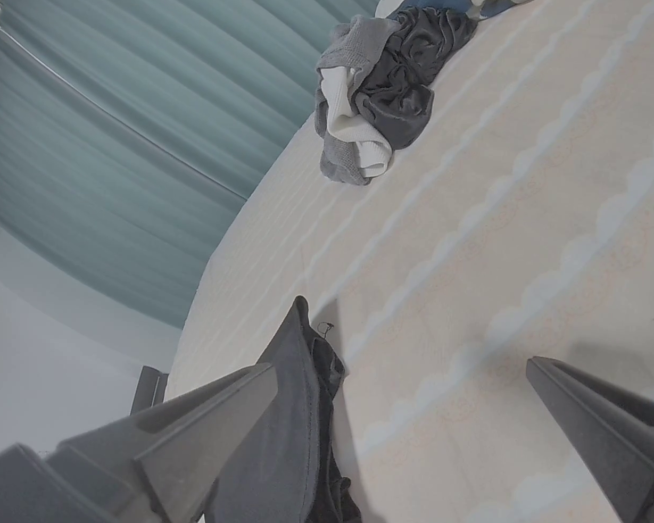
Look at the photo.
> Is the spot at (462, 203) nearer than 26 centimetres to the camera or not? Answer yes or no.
yes
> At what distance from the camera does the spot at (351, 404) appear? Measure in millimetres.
203 millimetres
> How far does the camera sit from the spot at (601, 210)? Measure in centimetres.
9.6 centimetres
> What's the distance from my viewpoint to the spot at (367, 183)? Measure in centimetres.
33.7 centimetres
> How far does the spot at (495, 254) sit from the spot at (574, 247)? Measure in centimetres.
4.9 centimetres
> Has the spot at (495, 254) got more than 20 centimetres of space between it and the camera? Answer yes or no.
no
